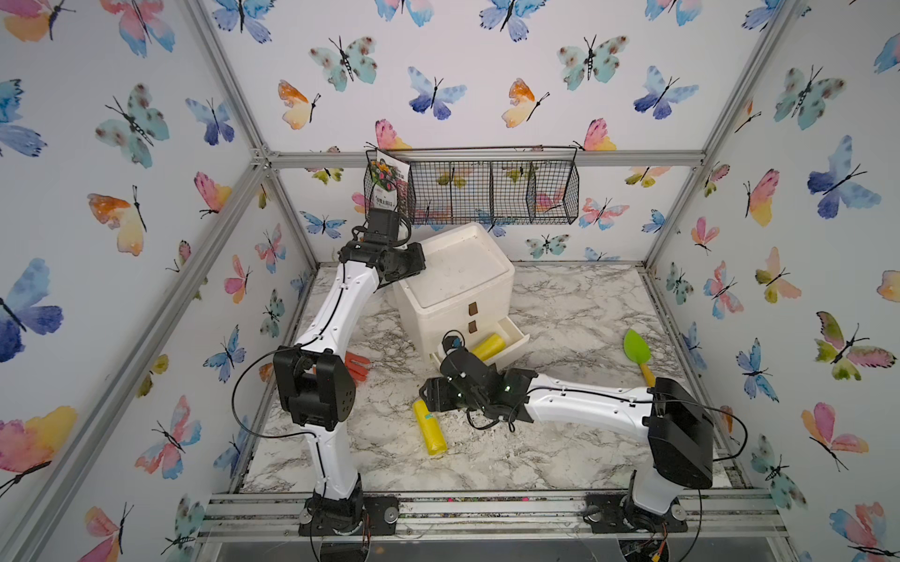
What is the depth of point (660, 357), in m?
1.003
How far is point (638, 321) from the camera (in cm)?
108.6
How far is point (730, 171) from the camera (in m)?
0.898
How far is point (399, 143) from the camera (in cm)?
94.6
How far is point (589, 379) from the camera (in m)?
0.962
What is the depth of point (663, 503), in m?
0.599
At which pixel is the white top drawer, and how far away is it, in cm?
(472, 306), 85.5 cm
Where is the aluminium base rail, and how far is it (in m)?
(220, 518), 0.761 m
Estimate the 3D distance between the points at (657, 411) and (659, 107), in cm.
77.1
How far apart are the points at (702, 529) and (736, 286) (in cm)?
56.1
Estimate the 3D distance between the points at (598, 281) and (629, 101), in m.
0.534
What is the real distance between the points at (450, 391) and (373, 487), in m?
0.318
